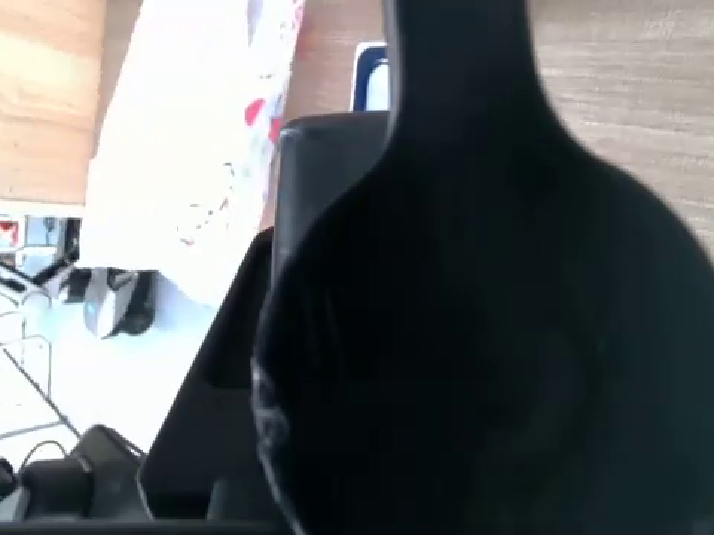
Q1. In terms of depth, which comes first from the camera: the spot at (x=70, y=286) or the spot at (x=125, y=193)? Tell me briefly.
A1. The spot at (x=125, y=193), I think.

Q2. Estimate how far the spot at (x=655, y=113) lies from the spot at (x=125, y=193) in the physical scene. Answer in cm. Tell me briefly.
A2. That's roughly 43.3 centimeters.

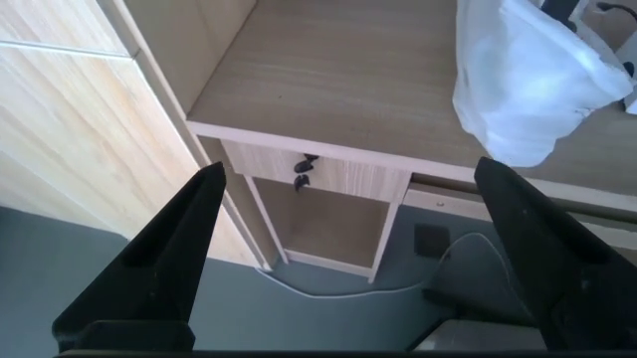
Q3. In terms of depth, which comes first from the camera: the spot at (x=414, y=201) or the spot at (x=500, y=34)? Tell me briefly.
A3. The spot at (x=500, y=34), I think.

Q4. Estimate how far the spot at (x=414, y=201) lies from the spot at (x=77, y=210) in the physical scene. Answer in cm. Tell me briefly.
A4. That's roughly 80.8 centimeters.

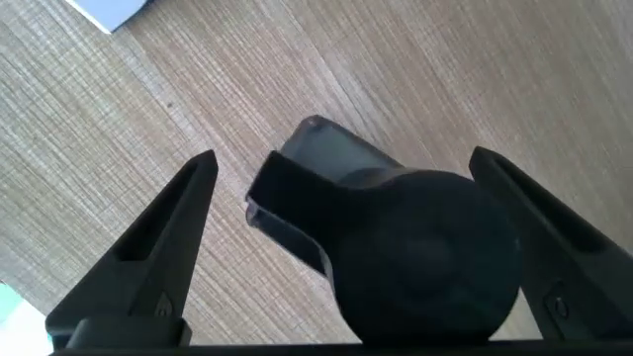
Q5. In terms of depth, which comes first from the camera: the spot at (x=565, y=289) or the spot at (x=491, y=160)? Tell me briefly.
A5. The spot at (x=565, y=289), I think.

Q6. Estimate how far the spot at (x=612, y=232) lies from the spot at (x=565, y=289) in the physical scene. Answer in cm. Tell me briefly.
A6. That's roughly 20.5 centimeters.

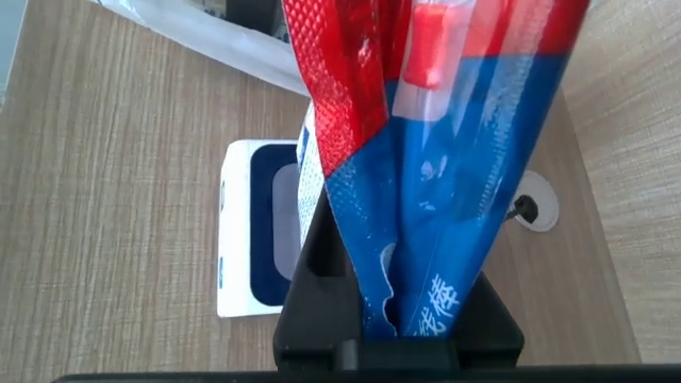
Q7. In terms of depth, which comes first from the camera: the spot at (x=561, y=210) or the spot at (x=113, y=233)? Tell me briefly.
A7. The spot at (x=113, y=233), I think.

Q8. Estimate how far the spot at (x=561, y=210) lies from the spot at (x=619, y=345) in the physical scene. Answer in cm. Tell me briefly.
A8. That's roughly 11.3 centimeters.

